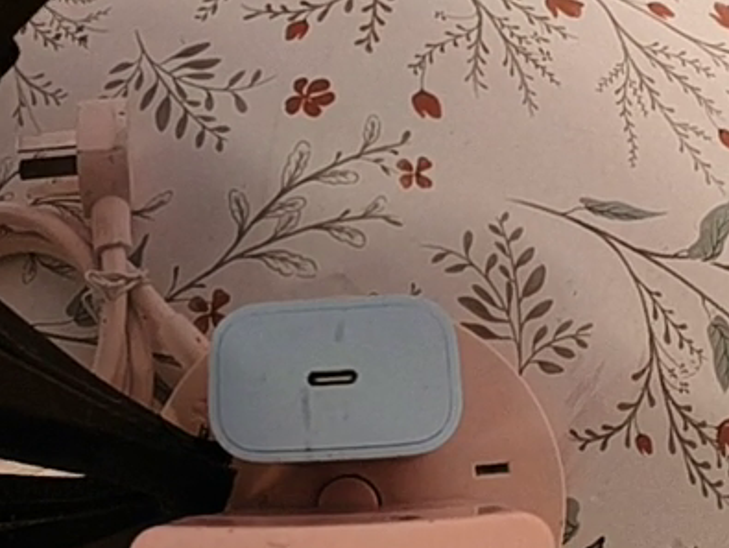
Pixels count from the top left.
Q: Is the point at (227,342) at a shallower depth than the point at (560,157)?
A: yes
Q: i need the depth for the point at (667,344)
[m] Roughly is fine. Answer in a sentence.
A: It's 0.17 m away.
Q: Which of these is closer to the viewer: the point at (480,91) or the point at (525,393)? Tell me briefly.
A: Should be the point at (525,393).
Q: So how far away from us is the point at (10,416) in this picture (m)? Roughly is fine. Answer in a sentence.
A: That's 0.08 m.
